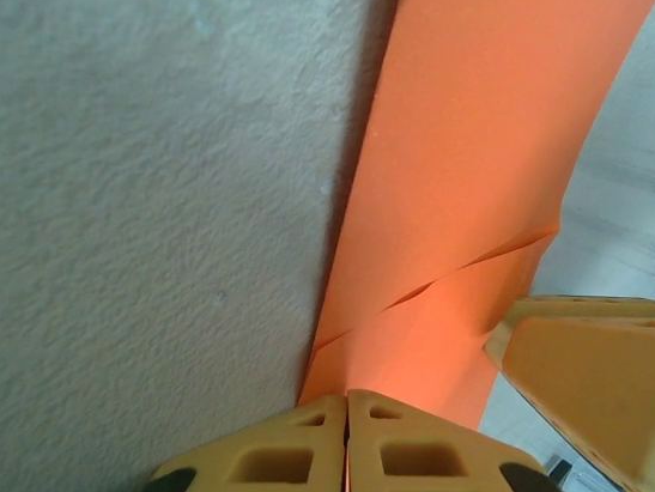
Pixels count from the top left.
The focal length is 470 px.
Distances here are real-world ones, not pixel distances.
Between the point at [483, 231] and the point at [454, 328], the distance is 26 millimetres.
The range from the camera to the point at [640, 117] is 161 millimetres.
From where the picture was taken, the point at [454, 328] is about 116 millimetres away.
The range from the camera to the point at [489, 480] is 59 millimetres.
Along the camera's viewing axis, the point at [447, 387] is 129 millimetres out.
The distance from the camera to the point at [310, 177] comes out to 63 millimetres.
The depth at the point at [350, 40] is 58 millimetres.
